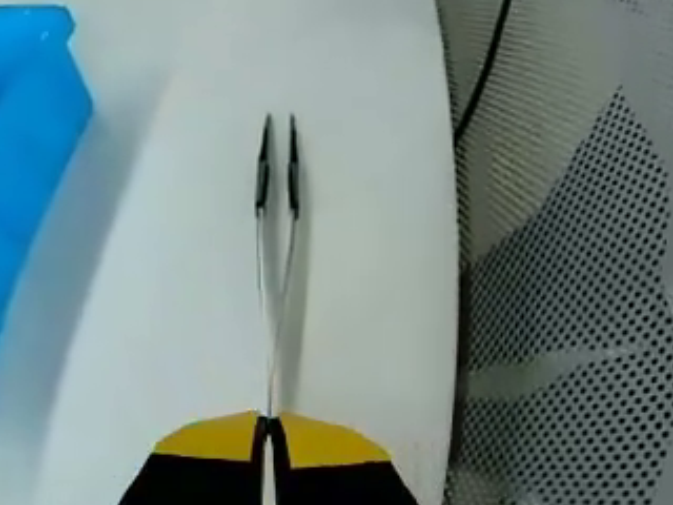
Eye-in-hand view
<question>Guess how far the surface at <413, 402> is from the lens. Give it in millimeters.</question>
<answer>approx. 144 millimeters</answer>
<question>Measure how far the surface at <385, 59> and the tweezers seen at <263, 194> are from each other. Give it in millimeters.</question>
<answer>approx. 92 millimeters</answer>
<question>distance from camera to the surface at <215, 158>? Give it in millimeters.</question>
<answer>approx. 166 millimeters</answer>
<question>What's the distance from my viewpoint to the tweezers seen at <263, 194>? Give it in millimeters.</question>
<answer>approx. 160 millimeters</answer>
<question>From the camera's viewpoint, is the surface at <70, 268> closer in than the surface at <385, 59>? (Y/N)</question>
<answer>Y</answer>
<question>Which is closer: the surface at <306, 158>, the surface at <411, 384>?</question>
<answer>the surface at <411, 384></answer>
